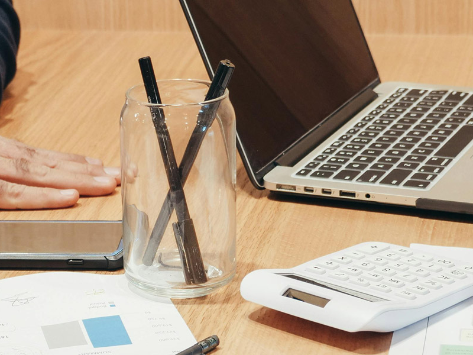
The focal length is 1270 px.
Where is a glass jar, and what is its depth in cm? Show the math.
Location: (187, 214)
Endpoints: (175, 80), (182, 296)
Apparent size = √((182 - 175)² + (296 - 80)²) = 216 px
True size ≈ 13.3 cm
Distance = focal length · true size / apparent size = 1270 · 13.3 / 216 = 78.2 cm
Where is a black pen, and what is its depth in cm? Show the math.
Location: (174, 184)
Endpoints: (145, 57), (197, 282)
Apparent size = √((197 - 145)² + (282 - 57)²) = 231 px
True size ≈ 14.1 cm
Distance = focal length · true size / apparent size = 1270 · 14.1 / 231 = 77.5 cm
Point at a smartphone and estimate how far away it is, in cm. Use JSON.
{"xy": [16, 245], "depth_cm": 86.1}
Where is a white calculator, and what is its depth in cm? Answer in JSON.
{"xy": [366, 286], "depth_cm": 75.1}
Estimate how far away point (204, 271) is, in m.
0.79
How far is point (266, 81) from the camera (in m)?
0.99
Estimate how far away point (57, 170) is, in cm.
98.0
